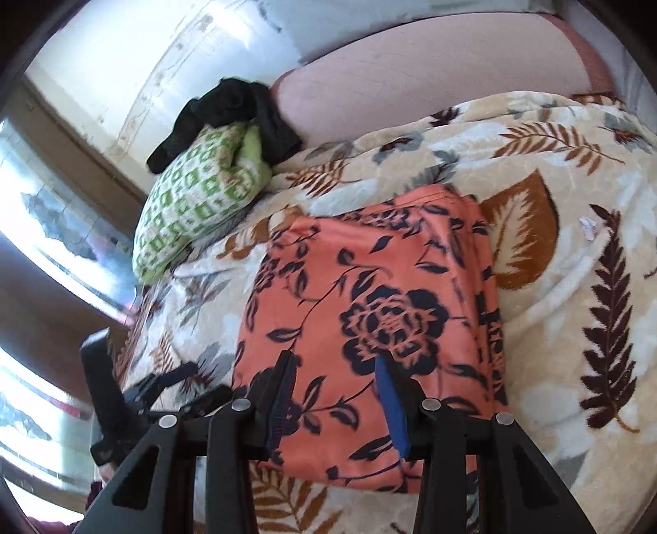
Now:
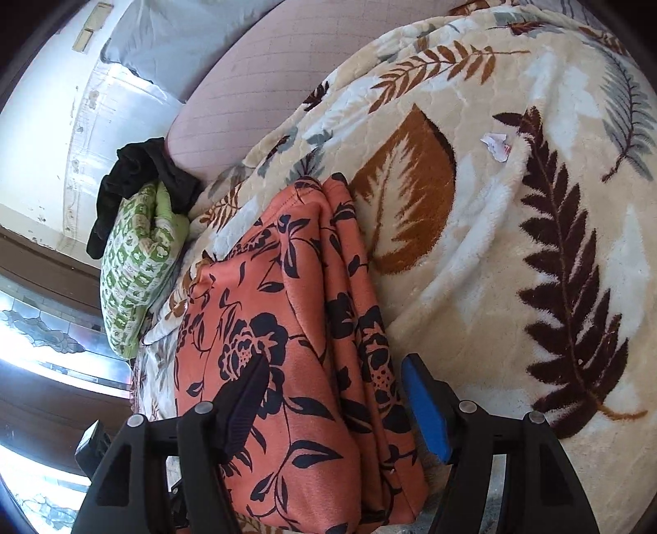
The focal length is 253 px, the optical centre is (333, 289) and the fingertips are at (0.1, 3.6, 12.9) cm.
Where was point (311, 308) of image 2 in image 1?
[470, 295]
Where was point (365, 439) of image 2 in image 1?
[487, 406]
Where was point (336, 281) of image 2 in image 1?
[478, 280]
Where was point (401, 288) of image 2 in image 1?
[509, 302]
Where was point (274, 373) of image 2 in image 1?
[429, 342]
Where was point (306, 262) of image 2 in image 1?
[467, 257]
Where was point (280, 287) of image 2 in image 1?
[441, 270]
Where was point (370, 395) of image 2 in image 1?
[489, 373]
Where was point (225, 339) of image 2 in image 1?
[357, 297]
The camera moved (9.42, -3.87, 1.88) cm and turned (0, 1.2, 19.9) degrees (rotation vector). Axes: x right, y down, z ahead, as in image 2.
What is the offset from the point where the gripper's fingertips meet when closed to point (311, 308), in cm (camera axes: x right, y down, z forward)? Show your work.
In image 1: (470, 295)
Lens distortion: too large to triangulate
Estimated depth ≈ 13.4 cm
Right of the camera = (x - centre x) * depth / focal length = (311 - 333) * 13.4 / 253 = -1.2 cm
Down from the camera = (y - centre y) * depth / focal length = (308 - 289) * 13.4 / 253 = 1.0 cm
From the fingertips = (right, down, depth) - fingertips = (-1.2, 1.0, 13.4) - (0.1, 3.6, 12.9) = (-1.3, -2.6, 0.5) cm
Between the fingers? no
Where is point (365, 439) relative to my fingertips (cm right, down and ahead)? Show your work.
In image 1: (487, 406)
Lens distortion: too large to triangulate
Estimated depth ≈ 10.9 cm
Right of the camera ≈ 1.6 cm
Down from the camera ≈ 7.4 cm
From the fingertips = (right, down, depth) - fingertips = (1.6, 7.4, 10.9) - (0.1, 3.6, 12.9) = (1.5, 3.8, -2.0) cm
Between the fingers? no
